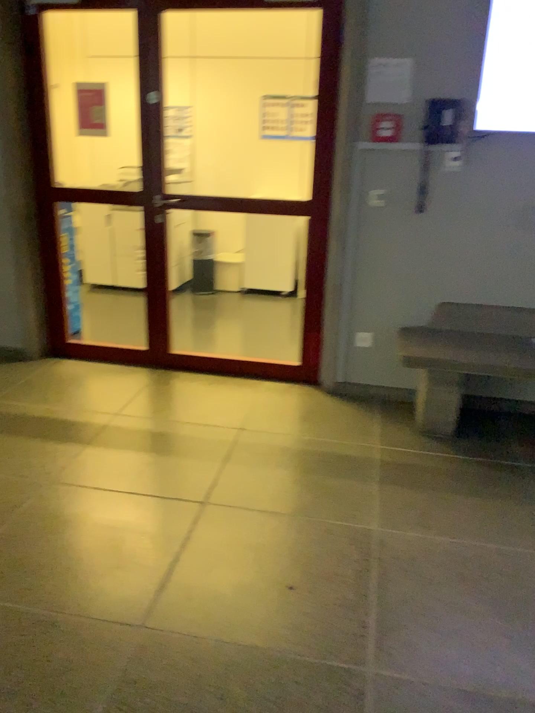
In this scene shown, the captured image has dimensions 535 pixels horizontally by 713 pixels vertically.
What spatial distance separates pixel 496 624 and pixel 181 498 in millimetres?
1246

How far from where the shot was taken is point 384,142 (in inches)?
121

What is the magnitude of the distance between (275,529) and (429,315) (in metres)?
1.62

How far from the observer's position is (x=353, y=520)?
2.34 meters

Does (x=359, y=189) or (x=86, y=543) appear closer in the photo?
(x=86, y=543)

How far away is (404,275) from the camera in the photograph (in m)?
3.28

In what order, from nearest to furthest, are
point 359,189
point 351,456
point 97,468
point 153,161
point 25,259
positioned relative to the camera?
point 97,468
point 351,456
point 359,189
point 153,161
point 25,259

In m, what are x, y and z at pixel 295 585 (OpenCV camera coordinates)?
(0.10, 0.80, 1.99)

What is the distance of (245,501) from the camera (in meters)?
2.45

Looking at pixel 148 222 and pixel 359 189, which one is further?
pixel 148 222

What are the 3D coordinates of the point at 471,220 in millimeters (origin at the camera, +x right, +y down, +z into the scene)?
(1076, -677, 3111)

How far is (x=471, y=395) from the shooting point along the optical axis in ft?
11.1

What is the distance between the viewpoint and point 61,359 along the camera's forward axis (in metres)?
3.87

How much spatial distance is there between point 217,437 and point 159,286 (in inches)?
47.3

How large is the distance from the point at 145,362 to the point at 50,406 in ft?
2.54

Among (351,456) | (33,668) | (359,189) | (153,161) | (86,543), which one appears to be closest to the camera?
(33,668)

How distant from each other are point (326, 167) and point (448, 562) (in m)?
2.14

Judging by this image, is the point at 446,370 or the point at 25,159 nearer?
the point at 446,370

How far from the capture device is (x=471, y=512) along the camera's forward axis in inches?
95.6

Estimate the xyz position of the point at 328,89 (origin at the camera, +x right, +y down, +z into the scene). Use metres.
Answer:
(0.33, -1.39, 3.17)

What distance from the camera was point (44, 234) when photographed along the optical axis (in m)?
3.69

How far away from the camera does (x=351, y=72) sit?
3039 millimetres

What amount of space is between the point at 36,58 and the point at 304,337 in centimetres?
225
